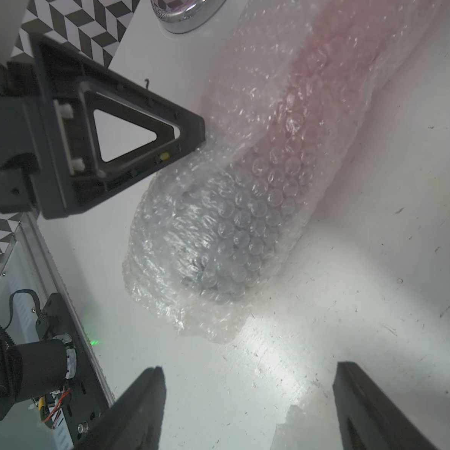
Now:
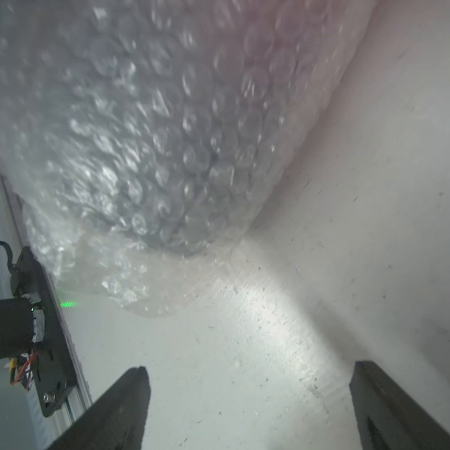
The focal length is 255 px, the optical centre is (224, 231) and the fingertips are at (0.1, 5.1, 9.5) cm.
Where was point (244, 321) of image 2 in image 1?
[261, 338]
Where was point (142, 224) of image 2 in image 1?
[207, 279]
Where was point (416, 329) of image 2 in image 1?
[377, 330]
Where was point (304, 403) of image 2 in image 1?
[309, 393]
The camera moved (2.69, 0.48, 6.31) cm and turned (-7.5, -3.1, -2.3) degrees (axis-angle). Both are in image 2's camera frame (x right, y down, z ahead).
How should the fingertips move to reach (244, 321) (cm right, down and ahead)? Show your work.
In image 1: (261, 338)
Lens distortion: small
Without the rotation = (261, 338) rotated by (7.5, 3.1, 2.3) degrees = (270, 303)
Parallax in x = 270 - 244 = 26 px
Pixels from centre = 270 - 224 = 46 px
Depth = (focal length * move right - pixels from centre * move ahead) / parallax = (255 * 2.69 - 46 * 6.31) / 26 = (685.95 - 290.26) / 26 = 395.69 / 26 = 15.2 cm
Right of the camera ~ 1.2 cm
Down from the camera ~ 5.0 cm
From the fingertips = (right, down, depth) - fingertips = (1.2, 5.0, 15.2) - (0.1, 5.1, 9.5) = (1.1, -0.1, 5.7) cm
Between the fingers? no
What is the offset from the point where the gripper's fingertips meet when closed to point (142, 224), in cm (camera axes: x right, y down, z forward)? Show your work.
In image 1: (207, 279)
Lens distortion: small
Without the rotation = (207, 279) rotated by (7.5, 3.1, 2.3) degrees = (220, 245)
Parallax in x = 220 - 142 = 78 px
Pixels from centre = 220 - 224 = -4 px
Depth = (focal length * move right - pixels from centre * move ahead) / parallax = (255 * 2.69 - (-4) * 6.31) / 78 = (685.95 - (-25.24)) / 78 = 711.19 / 78 = 9.1 cm
Right of the camera = (x - centre x) * depth / focal length = (142 - 224) * 9.1 / 255 = -2.9 cm
Down from the camera = (y - centre y) * depth / focal length = (224 - 231) * 9.1 / 255 = -0.2 cm
From the fingertips = (right, down, depth) - fingertips = (-2.9, -0.2, 9.1) - (0.1, 5.1, 9.5) = (-3.0, -5.3, -0.4) cm
Between the fingers? no
